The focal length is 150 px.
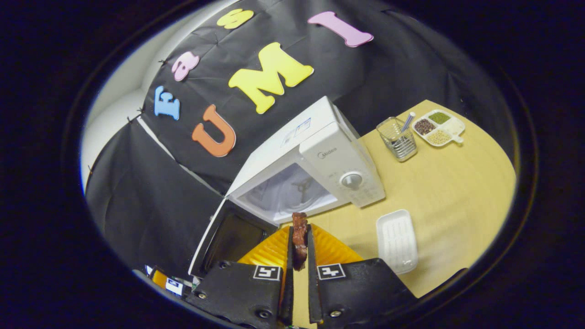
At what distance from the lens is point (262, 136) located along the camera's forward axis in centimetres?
76.4

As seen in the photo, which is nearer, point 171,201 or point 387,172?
point 387,172

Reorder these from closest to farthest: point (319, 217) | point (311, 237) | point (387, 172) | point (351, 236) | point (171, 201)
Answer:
1. point (311, 237)
2. point (351, 236)
3. point (387, 172)
4. point (319, 217)
5. point (171, 201)

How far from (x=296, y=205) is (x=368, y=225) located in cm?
25.5

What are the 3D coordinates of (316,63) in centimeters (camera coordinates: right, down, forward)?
(9.7, -52.2, 48.6)

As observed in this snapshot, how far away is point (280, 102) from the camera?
2.089 feet

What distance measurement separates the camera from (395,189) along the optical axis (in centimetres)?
31.5

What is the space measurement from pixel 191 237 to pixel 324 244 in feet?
3.585

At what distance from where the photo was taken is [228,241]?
35.0cm

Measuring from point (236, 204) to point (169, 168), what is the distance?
0.712m

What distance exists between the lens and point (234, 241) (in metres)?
0.363

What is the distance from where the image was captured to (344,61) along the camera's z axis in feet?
1.457

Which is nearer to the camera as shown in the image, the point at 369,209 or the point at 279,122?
the point at 369,209

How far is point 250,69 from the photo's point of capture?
0.542 metres

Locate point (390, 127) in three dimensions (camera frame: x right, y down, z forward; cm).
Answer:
(32.7, -15.7, 40.1)

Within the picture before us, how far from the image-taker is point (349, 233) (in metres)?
0.319

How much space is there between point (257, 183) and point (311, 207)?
0.614ft
